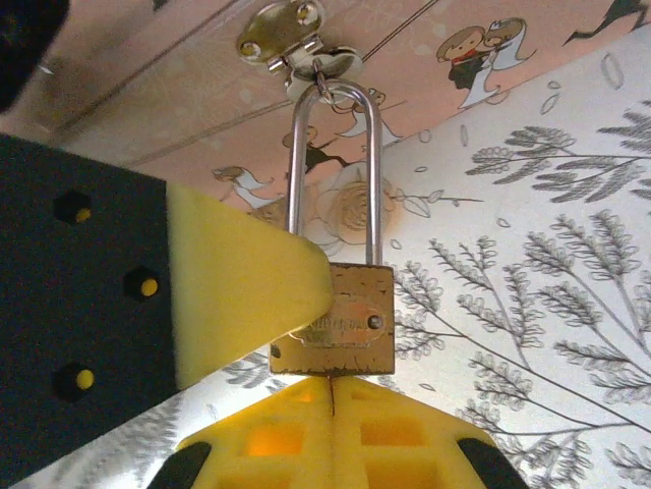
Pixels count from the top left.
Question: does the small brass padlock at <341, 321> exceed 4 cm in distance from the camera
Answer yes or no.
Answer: Yes.

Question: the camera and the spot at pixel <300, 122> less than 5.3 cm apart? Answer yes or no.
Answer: No.

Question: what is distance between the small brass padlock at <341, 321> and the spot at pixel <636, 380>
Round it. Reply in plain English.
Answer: The straight-line distance between the small brass padlock at <341, 321> and the spot at pixel <636, 380> is 9 cm.

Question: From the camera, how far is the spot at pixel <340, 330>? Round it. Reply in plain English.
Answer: From the viewpoint of this photo, the spot at pixel <340, 330> is 9 cm away.

